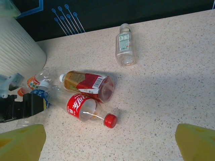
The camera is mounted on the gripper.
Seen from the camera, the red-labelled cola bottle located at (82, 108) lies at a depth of 31 cm.
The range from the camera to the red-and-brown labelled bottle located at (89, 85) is 34 cm.
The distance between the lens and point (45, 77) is 46 cm.
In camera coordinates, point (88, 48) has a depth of 54 cm.
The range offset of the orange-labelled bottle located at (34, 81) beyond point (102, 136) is 14 cm.
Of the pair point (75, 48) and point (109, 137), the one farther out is point (75, 48).
